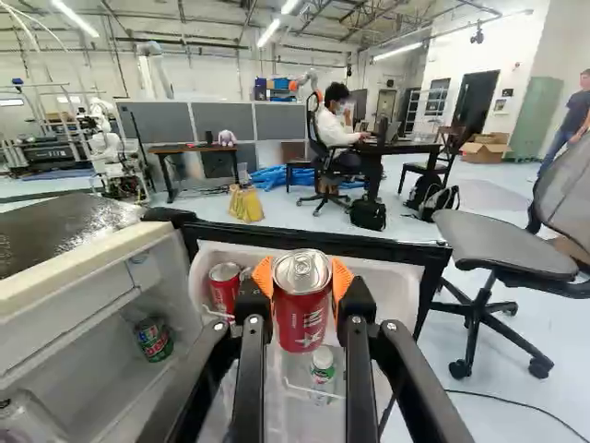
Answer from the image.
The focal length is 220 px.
The distance from the camera to the spot at (303, 50) minus the distance to the green can @ (153, 339) comes out to 20.3 feet.
Between the spot at (181, 41) and the spot at (519, 174), the one that lies farther from the camera is the spot at (181, 41).
Judging by eye, the spot at (78, 37) is 16.4 feet from the camera.
In camera coordinates, the spot at (280, 271) has a depth of 0.6 feet.
From the green can @ (153, 339) to the spot at (416, 192) it is 9.2 feet.
Relative to the camera, the spot at (337, 363) sits at a depth of 1.4 feet.
The distance from the camera to the spot at (416, 192) comes out to 8.7 feet.
